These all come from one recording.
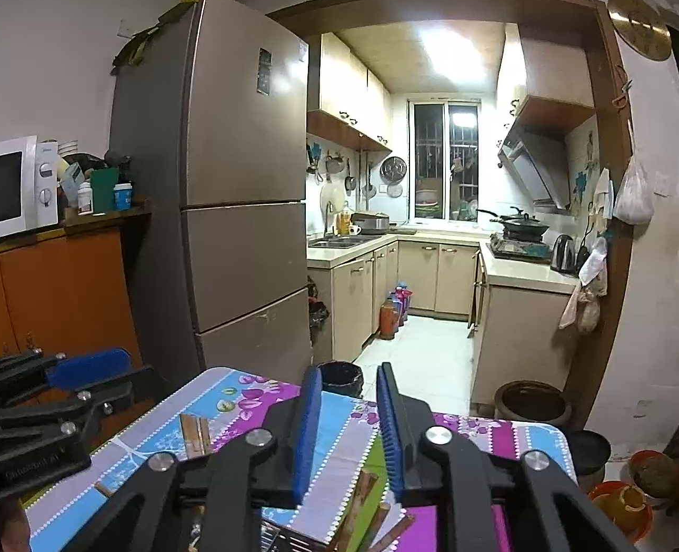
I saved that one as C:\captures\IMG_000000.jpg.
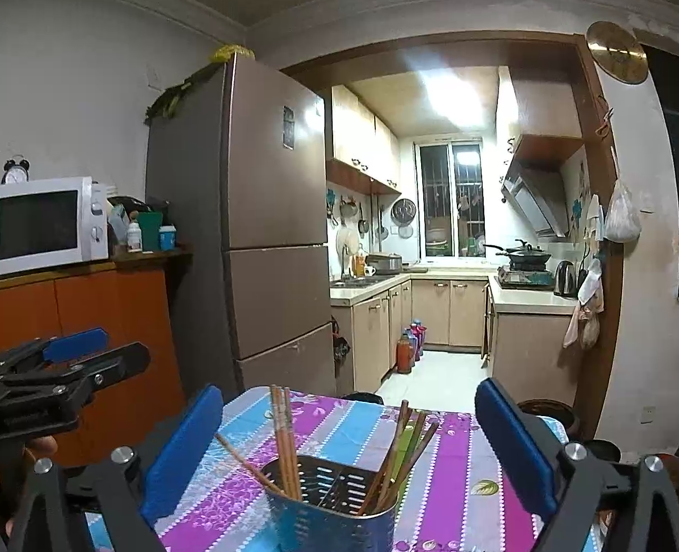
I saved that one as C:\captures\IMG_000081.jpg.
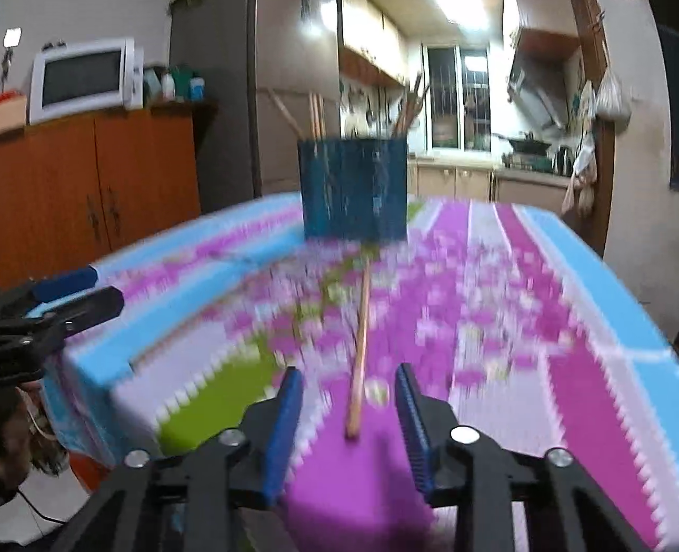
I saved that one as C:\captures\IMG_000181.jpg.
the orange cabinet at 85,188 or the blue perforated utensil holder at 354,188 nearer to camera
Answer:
The blue perforated utensil holder, it seems.
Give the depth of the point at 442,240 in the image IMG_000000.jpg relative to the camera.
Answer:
286.1 cm from the camera.
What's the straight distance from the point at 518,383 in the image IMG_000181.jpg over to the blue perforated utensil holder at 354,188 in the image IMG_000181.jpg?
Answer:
Somewhere around 30.0 cm.
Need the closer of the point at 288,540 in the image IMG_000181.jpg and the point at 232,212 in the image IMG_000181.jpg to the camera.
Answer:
I'd say the point at 288,540 in the image IMG_000181.jpg.
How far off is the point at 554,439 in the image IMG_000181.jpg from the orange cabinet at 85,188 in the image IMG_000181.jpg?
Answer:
Somewhere around 110.2 cm.
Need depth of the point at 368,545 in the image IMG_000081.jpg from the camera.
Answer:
23.6 cm or so.
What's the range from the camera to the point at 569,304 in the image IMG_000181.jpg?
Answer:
That's 23.4 cm.
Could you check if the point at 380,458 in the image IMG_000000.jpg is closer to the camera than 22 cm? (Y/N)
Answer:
N
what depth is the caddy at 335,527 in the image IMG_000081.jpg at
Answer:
It's about 24.0 cm away.
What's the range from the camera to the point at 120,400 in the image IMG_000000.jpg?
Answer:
I'd estimate 11.8 cm.
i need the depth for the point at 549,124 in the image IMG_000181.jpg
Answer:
About 190.4 cm.
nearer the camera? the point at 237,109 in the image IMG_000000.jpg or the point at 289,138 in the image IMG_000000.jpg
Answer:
The point at 237,109 in the image IMG_000000.jpg is nearer.
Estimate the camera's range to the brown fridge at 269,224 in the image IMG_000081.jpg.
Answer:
I'd estimate 107.7 cm.
